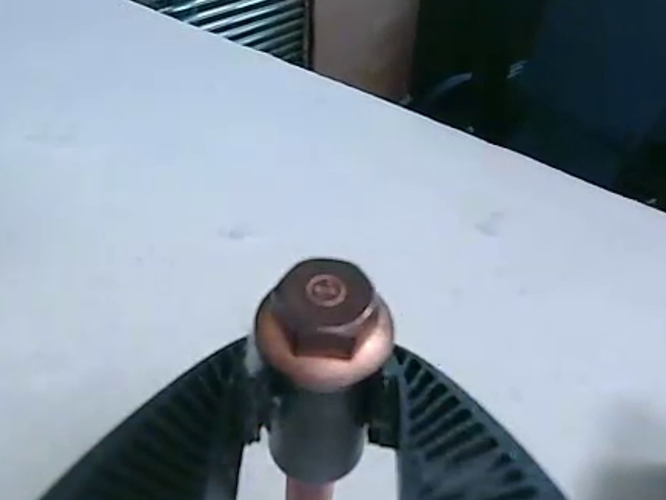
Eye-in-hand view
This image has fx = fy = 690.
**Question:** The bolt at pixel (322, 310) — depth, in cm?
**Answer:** 11

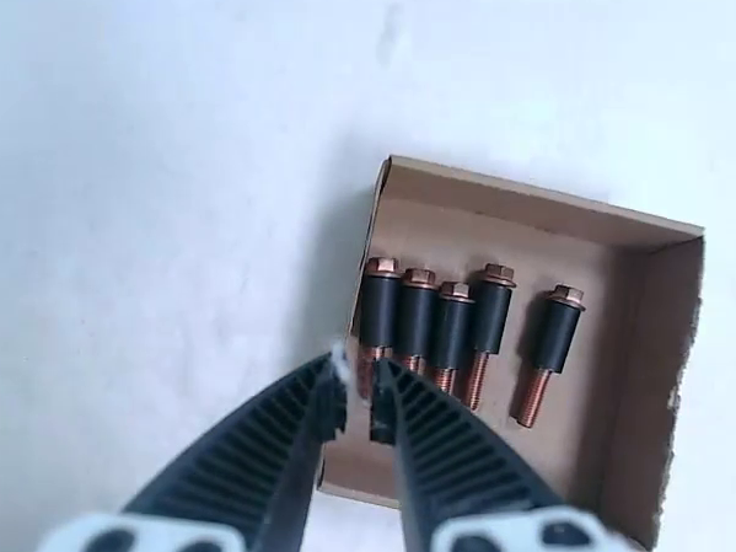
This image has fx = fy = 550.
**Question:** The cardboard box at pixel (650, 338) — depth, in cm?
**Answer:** 27

